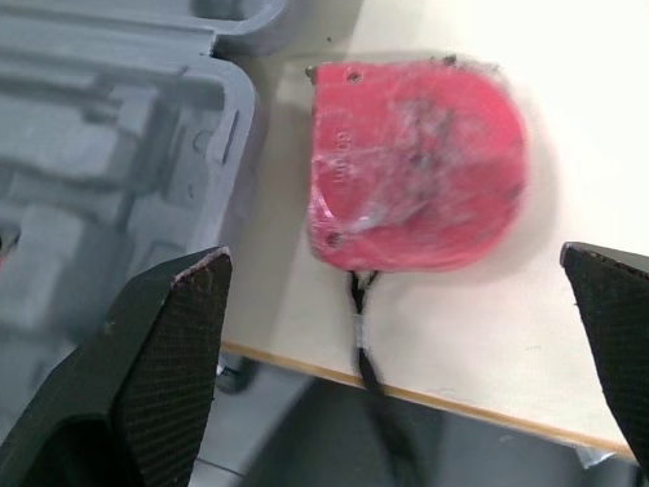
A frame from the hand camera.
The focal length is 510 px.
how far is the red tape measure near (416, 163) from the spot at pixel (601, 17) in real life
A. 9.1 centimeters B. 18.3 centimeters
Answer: A
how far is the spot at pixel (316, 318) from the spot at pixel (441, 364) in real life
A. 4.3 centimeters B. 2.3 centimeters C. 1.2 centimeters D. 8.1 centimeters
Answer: A
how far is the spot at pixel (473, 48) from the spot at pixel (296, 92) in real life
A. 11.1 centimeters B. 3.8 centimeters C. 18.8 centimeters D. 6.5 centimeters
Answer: D
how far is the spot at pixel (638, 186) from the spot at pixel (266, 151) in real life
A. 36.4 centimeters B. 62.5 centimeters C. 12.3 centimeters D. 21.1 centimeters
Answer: C
